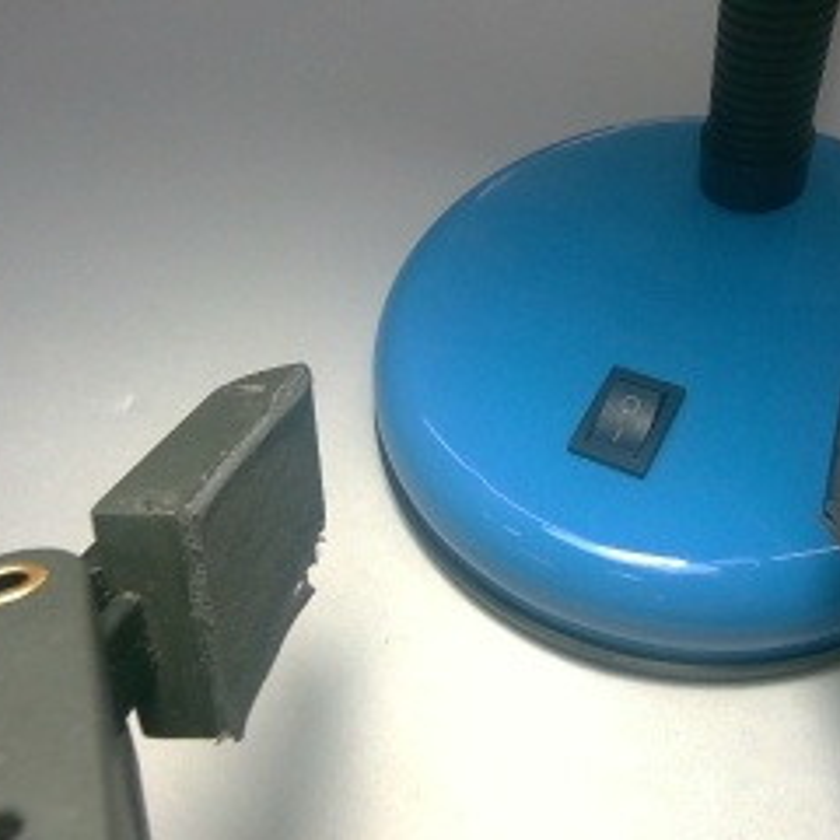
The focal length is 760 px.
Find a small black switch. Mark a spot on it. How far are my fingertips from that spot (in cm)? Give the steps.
Where the fingertips would meet: at (580, 463), depth ≈ 11.2 cm
Small black switch: at (638, 400), depth ≈ 14.4 cm
Ahead = object depth - fingertip depth = 14.4 - 11.2 = 3.2 cm
Right of the fingertips ≈ 1.4 cm
Down from the fingertips ≈ -1.0 cm
Total distance = √(ahead² + right² + down²) = √(3.2² + 1.4² + (-1.0)²) = 3.6 cm
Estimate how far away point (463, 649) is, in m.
0.147
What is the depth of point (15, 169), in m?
0.257
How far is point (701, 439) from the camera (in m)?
0.140
